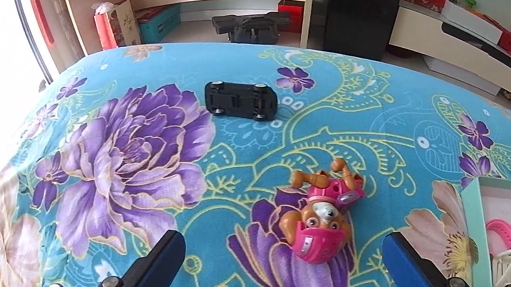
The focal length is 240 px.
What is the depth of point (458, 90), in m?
0.283
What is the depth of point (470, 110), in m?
0.254
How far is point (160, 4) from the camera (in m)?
1.090
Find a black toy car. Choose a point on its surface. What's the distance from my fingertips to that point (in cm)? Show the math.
Where the fingertips would meet: pixel (281, 224), depth ≈ 13.1 cm
Black toy car: pixel (241, 101), depth ≈ 21.7 cm
Forward = object depth - fingertip depth = 21.7 - 13.1 = 8.6 cm
Right of the fingertips ≈ -3.8 cm
Down from the fingertips ≈ -9.3 cm
Straight-line distance = sqrt(forward^2 + right^2 + down^2) = sqrt(8.6^2 + (-3.8)^2 + (-9.3)^2) = 13.2 cm
